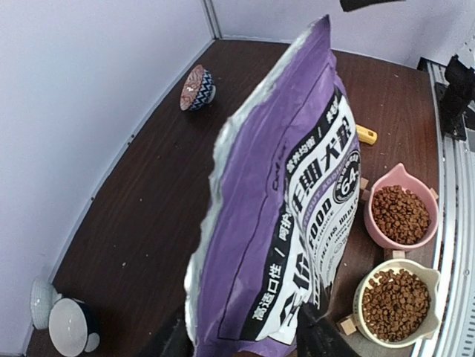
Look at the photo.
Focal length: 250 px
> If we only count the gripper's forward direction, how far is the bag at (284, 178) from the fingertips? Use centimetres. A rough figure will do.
Around 9 centimetres
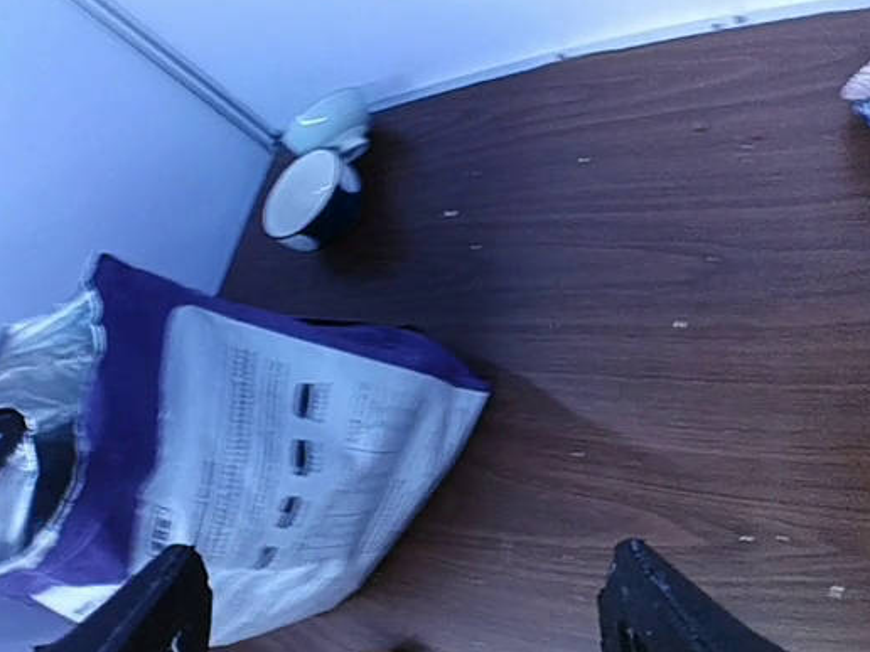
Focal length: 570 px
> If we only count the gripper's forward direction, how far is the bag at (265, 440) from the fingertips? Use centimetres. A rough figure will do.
Around 13 centimetres
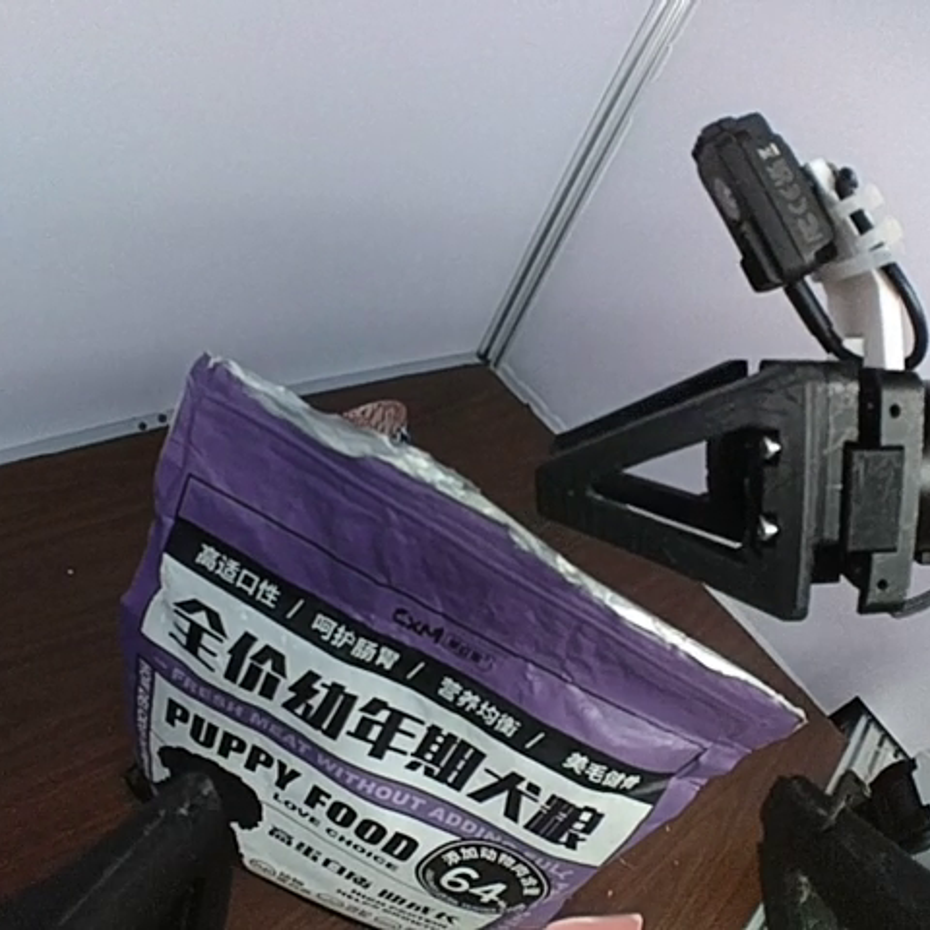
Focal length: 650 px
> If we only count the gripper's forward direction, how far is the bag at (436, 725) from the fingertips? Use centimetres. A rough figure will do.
Around 12 centimetres
